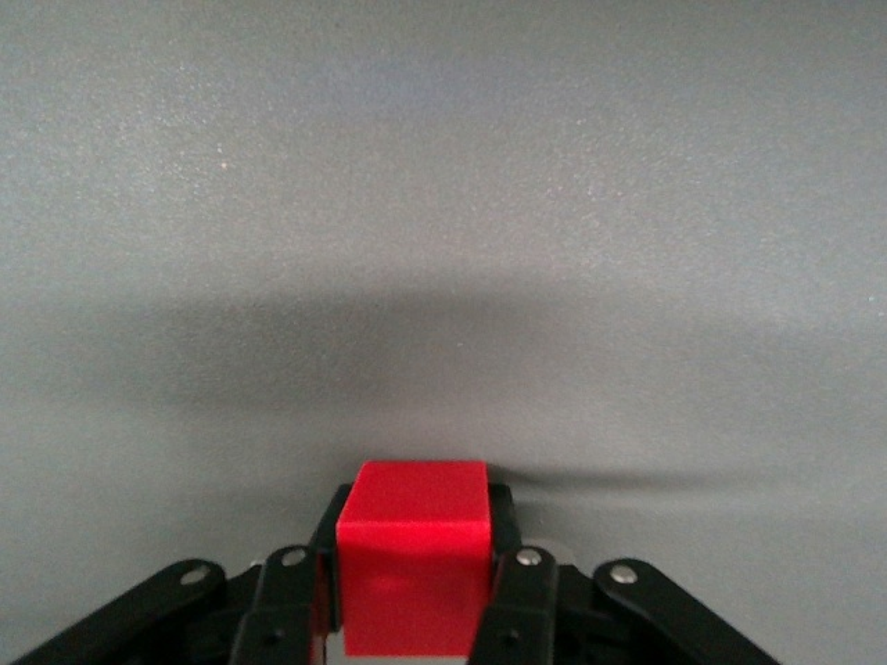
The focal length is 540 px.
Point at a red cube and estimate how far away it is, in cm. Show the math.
Location: (413, 532)
Opposite edges: (338, 559), (489, 559)
Size in pixels = 489 - 338 = 151 px
Physical size: about 3.4 cm
Distance = focal length * physical size / size in pixels = 540 * 3.4 / 151 = 12.2 cm
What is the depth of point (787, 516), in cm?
15.2
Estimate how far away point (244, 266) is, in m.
0.148
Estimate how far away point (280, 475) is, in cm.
15.6
